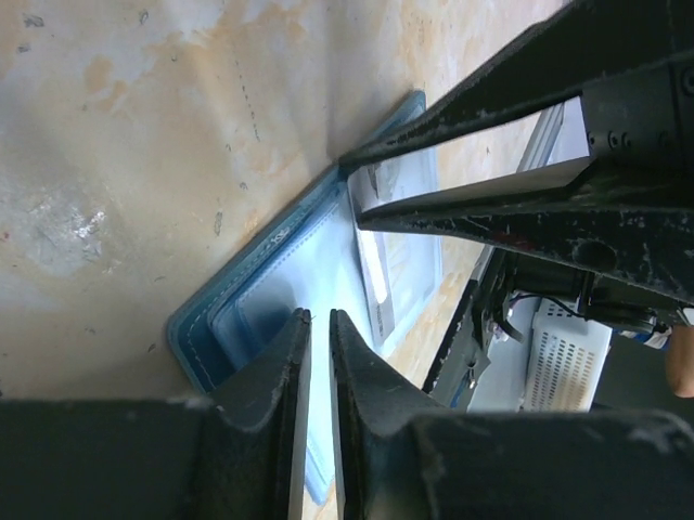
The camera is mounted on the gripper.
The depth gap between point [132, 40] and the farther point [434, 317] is twenty-two centimetres.
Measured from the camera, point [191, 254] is eleven centimetres away.
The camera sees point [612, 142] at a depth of fourteen centimetres.
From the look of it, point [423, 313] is twenty-nine centimetres from the camera.
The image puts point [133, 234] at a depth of ten centimetres.
